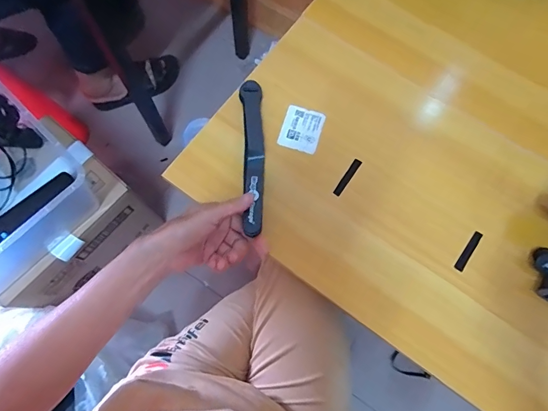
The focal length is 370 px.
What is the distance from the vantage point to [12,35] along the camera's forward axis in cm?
90.3

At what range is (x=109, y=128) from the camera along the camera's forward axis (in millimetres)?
1032

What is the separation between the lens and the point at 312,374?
44.5 centimetres

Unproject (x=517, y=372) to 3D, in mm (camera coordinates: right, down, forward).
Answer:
(255, 176, 404)

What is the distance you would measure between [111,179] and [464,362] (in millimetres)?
616

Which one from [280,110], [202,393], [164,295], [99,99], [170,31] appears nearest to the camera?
[202,393]

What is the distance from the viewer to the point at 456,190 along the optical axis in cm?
50.0

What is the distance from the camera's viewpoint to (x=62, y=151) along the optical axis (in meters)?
0.674

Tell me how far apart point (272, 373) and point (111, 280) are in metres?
0.228

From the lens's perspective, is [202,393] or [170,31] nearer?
[202,393]

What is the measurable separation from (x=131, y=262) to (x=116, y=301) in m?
0.040

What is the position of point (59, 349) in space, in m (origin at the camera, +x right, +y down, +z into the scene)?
(-0.194, 0.130, 0.333)

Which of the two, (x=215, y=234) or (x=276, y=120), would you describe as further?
(x=276, y=120)

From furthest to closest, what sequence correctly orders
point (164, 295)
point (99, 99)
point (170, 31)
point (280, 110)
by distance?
point (170, 31)
point (99, 99)
point (164, 295)
point (280, 110)

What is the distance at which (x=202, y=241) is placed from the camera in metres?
0.393

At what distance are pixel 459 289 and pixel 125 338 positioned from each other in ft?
2.304

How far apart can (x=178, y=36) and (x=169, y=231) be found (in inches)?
37.70

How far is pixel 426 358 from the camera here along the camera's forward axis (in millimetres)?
444

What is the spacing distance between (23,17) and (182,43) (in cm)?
41.8

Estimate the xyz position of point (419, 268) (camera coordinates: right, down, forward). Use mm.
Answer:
(181, 78, 473)

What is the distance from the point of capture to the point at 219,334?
0.500m

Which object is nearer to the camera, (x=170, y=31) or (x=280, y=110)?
(x=280, y=110)

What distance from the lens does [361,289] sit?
0.483 meters
